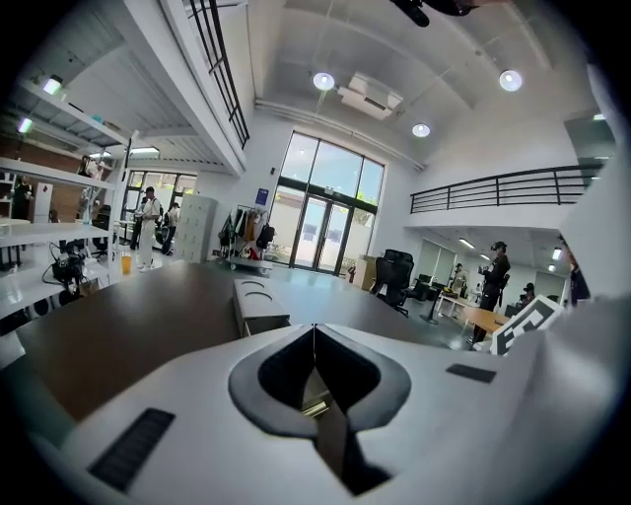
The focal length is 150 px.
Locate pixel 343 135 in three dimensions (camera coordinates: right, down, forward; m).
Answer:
(0.973, -4.046, 4.340)

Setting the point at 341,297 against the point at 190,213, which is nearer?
the point at 341,297

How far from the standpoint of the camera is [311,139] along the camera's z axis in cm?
440.0

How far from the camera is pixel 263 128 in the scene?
376.3 centimetres

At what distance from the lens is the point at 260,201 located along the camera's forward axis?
4.069m

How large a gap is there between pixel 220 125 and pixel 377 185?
16.734 feet

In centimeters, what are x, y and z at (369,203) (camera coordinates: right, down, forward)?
(194.5, -176.2, 507.5)

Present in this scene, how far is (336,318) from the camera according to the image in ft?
1.685

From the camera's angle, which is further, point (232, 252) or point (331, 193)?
point (331, 193)

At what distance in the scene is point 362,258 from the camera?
4.361 metres

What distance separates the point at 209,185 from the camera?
3647mm

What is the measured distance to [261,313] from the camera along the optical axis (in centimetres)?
33.9

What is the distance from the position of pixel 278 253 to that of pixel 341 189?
304.8 centimetres

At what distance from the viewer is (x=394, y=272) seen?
2.017m

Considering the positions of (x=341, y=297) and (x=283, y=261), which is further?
(x=283, y=261)

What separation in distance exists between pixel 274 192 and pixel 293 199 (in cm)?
67.4

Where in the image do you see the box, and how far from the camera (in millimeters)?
(255, 299), 395 millimeters

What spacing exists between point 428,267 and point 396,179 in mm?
4164
